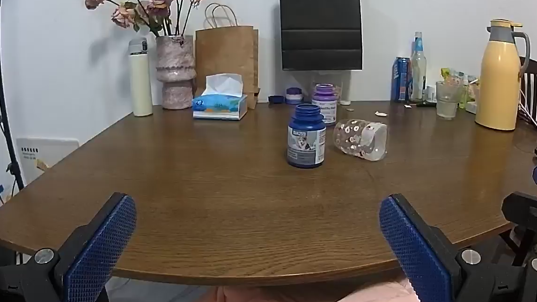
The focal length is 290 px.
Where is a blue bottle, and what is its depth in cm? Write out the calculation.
Position in the image: (305, 143)
Endpoints: (305, 168), (307, 102)
Size in the image = √((307 - 305)² + (168 - 102)²) = 66 px
Physical size ≈ 10.8 cm
Depth = focal length · physical size / size in the image = 290 · 10.8 / 66 = 47.5 cm
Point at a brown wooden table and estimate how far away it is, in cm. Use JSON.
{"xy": [211, 187], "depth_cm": 41.1}
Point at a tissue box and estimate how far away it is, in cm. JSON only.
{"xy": [220, 104], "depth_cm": 76.5}
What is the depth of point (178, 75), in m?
0.876
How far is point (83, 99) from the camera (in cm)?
101.0
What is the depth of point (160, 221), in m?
0.323
